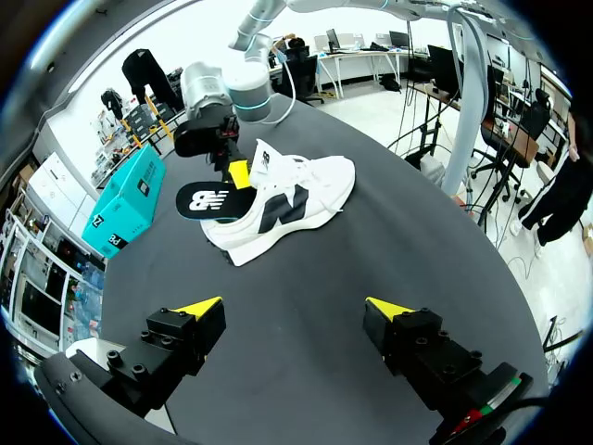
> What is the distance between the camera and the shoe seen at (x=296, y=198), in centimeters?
30.5
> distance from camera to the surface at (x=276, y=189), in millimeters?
284
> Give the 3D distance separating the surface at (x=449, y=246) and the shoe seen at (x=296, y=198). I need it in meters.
0.269
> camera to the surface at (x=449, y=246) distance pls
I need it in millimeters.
247
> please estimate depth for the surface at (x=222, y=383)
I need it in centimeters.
21.3
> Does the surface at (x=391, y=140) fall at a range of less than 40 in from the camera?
no
